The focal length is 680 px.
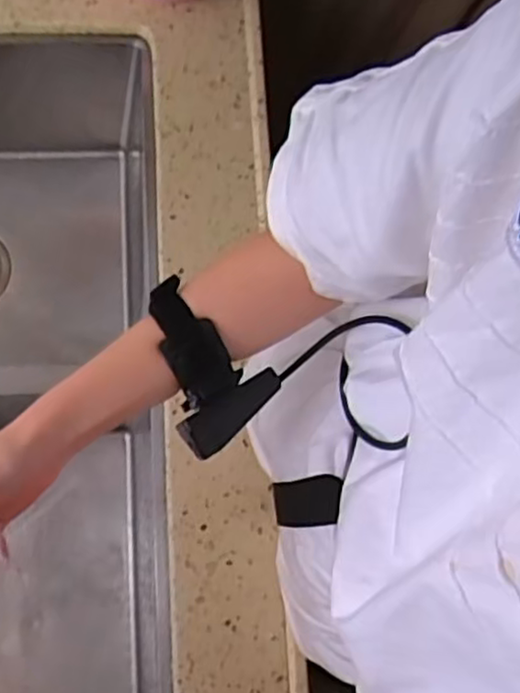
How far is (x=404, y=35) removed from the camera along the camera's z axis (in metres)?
0.93

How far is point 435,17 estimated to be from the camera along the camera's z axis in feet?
3.02

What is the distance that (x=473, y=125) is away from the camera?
0.27 metres

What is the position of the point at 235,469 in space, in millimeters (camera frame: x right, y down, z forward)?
(-27, 108, 594)

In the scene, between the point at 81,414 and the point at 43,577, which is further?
the point at 43,577

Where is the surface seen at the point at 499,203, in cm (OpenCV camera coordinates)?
(9.1, -5.7, 29.9)

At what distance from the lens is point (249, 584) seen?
0.58 metres

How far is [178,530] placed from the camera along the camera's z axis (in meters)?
0.57

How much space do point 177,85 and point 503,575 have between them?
1.861 ft

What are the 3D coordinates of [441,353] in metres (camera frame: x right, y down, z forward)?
(0.070, 0.004, 0.297)

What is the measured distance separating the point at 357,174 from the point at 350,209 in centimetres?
1.8

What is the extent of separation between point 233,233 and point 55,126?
0.34 meters

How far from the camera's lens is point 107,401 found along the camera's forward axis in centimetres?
39.4

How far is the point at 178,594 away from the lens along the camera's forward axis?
56.0cm

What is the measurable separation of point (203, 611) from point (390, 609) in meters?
0.28

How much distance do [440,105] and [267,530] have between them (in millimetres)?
400

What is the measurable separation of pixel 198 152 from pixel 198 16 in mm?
156

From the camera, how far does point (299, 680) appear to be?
56.7 cm

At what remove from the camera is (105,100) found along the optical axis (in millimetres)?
793
